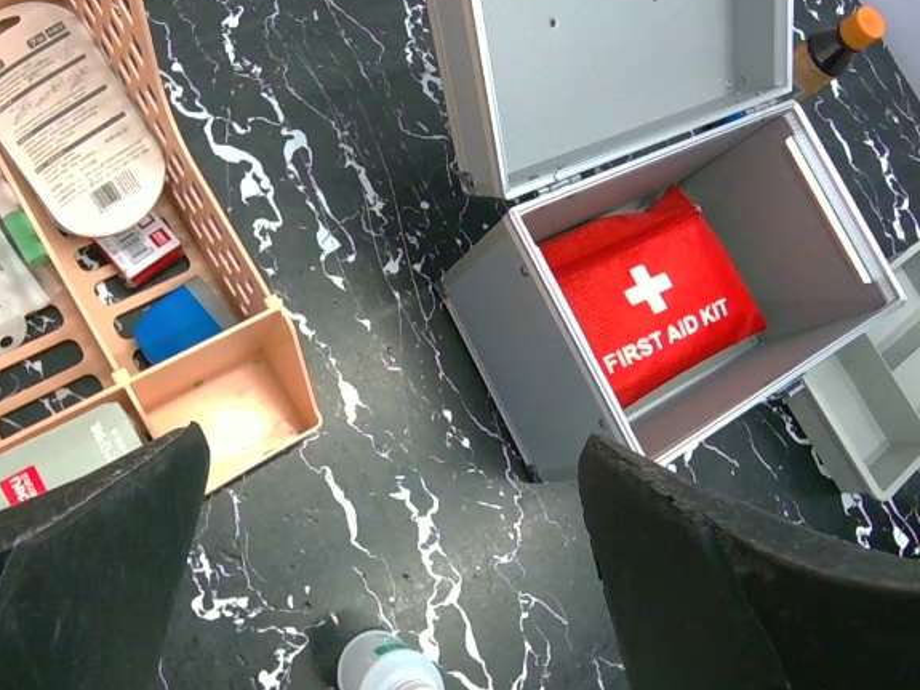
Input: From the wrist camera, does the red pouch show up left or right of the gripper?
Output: right
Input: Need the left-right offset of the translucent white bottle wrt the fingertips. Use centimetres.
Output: 0.2 cm to the left
